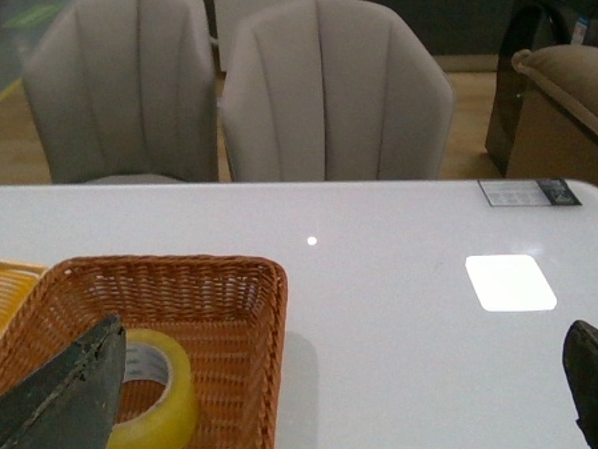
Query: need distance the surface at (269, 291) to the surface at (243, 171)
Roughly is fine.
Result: 0.52 m
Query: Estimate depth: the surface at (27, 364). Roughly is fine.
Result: 0.45 m
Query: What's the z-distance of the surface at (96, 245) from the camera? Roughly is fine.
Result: 0.67 m
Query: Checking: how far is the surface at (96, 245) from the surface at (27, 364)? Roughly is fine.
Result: 0.24 m
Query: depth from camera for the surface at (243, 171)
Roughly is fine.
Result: 0.98 m
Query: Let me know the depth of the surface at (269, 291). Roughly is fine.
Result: 0.50 m
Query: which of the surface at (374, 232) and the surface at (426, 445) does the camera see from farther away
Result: the surface at (374, 232)
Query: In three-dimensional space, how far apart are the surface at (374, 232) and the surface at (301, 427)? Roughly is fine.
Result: 0.32 m
